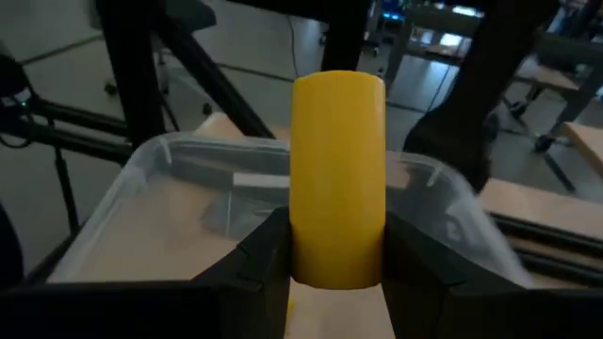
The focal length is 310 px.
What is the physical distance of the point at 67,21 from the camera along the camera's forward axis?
2.50 meters

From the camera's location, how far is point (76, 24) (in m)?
2.46

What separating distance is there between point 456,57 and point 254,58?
1.48 m

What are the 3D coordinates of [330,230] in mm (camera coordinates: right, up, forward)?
(7, -16, 81)

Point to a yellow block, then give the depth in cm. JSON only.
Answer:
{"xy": [340, 179], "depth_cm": 8.1}

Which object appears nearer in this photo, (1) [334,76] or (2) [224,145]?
(1) [334,76]

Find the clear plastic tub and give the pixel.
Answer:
[141, 179]

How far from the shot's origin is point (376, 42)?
10.144ft

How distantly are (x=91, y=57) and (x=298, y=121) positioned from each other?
2575mm

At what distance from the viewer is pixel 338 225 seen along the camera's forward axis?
8.0cm

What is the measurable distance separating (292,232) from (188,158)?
19.4 cm

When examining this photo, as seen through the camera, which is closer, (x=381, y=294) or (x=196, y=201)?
(x=381, y=294)

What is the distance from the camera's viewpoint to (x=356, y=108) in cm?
8.2

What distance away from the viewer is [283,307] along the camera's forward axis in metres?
0.09

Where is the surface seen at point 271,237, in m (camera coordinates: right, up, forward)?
(-0.009, -0.018, 0.081)

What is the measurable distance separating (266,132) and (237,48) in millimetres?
2500

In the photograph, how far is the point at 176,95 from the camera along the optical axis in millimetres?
1882

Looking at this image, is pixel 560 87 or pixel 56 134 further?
pixel 560 87

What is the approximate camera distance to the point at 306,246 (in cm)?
8.3
